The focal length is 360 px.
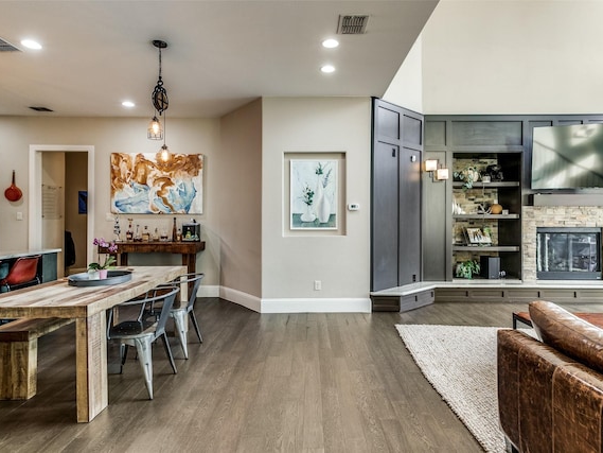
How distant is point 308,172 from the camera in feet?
16.2

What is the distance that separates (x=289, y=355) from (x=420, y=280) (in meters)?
2.97

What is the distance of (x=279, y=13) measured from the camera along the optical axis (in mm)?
2824

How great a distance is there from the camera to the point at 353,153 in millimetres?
4877

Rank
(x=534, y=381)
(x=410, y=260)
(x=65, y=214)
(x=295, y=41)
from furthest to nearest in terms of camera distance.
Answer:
(x=65, y=214) → (x=410, y=260) → (x=295, y=41) → (x=534, y=381)

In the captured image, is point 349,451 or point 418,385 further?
point 418,385

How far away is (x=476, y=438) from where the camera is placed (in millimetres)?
2034

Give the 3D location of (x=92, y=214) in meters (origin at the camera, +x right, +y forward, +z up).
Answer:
(-3.41, 6.02, 0.19)

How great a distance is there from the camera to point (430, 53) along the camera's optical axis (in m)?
5.77

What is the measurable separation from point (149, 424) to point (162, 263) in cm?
402

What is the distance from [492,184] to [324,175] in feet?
9.35

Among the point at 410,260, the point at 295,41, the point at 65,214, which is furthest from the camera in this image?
the point at 65,214

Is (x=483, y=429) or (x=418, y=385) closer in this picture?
(x=483, y=429)

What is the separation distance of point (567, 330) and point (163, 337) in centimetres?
271

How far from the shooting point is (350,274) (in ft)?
16.0

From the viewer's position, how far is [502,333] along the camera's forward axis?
1.85m

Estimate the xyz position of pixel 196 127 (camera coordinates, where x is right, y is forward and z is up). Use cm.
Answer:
(-173, 601, 163)

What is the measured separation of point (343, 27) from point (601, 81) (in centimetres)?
529

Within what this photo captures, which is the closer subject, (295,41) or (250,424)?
(250,424)

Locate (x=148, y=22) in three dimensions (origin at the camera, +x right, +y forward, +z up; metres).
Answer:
(-1.26, 3.02, 1.69)

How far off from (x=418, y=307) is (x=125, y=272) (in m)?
3.81

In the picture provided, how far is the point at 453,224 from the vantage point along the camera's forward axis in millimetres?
5909

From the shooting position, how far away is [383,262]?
4984 mm
